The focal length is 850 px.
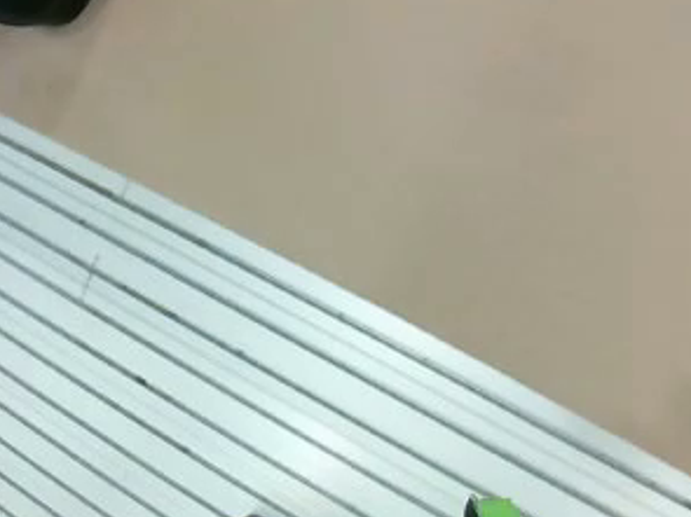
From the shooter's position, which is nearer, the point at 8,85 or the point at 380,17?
the point at 380,17

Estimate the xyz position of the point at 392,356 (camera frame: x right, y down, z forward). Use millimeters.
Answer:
(32, 66, 575)

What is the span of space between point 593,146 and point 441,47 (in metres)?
0.089

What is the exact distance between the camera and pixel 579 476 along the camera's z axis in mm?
541

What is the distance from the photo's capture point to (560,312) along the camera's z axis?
0.407m

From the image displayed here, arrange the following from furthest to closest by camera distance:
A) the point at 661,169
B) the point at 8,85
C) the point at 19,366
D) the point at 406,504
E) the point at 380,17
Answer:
the point at 19,366, the point at 406,504, the point at 8,85, the point at 380,17, the point at 661,169

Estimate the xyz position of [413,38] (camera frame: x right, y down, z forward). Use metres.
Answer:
(0.036, -0.110, 0.419)

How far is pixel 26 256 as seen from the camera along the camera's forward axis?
66.0cm

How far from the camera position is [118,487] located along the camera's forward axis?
648 millimetres

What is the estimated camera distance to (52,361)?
2.160ft

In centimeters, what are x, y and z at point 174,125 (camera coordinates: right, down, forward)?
(-9.3, -7.4, 46.0)

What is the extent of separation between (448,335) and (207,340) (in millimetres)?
245

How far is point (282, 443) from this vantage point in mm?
602

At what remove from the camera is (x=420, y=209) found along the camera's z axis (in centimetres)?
42.4

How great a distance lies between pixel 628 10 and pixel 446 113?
4.14 inches

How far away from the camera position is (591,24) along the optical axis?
39.2 centimetres

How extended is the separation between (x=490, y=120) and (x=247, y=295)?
0.258 m

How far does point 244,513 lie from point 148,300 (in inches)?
6.97

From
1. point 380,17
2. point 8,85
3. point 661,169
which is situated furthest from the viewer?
point 8,85

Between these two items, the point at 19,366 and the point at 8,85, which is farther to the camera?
the point at 19,366

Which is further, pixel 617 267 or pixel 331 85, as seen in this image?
pixel 331 85

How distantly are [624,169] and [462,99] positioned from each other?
8.6 cm

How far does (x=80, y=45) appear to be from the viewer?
0.474 meters
